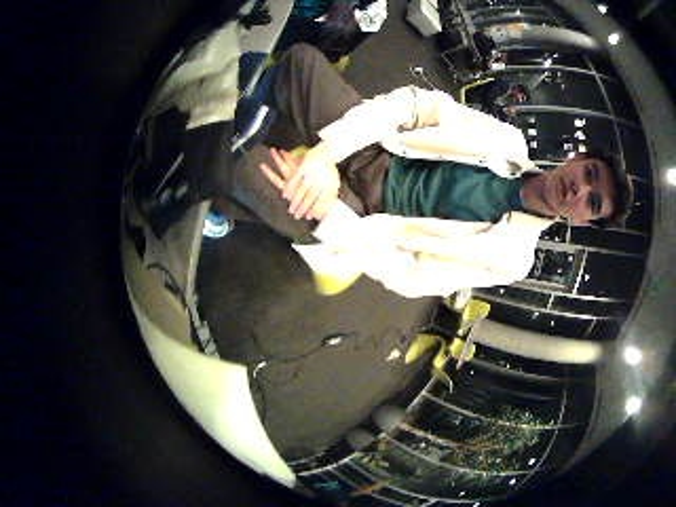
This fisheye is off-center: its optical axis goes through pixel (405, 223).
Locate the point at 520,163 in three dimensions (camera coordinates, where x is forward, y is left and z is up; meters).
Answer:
(0.340, -0.298, 0.155)

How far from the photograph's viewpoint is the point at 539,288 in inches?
90.86

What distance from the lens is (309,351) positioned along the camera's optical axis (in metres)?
0.81

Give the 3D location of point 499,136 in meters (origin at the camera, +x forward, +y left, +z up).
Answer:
(0.333, -0.237, 0.220)

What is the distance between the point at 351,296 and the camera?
3.637ft

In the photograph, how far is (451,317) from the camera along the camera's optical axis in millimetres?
2781

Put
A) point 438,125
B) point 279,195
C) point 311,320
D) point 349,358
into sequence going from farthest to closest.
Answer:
point 349,358 → point 311,320 → point 438,125 → point 279,195

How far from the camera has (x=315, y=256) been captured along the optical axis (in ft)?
1.39

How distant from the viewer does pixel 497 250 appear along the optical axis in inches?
12.83

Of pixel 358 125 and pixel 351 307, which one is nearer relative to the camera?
pixel 358 125

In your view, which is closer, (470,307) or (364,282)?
(364,282)

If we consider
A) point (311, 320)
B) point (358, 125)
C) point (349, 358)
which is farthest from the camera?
point (349, 358)

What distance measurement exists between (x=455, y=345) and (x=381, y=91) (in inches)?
147.06

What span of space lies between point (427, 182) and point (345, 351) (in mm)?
1486

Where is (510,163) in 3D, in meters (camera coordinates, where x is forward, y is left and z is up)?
(0.355, -0.274, 0.157)

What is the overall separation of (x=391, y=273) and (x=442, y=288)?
5.46 inches

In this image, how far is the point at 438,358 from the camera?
1.76 m

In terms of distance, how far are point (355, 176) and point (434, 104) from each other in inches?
11.19

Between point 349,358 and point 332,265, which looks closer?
point 332,265

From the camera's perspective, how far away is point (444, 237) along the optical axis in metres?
0.37

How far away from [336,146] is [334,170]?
5.7 centimetres

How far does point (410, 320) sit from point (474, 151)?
2.05 meters

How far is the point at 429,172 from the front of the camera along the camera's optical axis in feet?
1.39
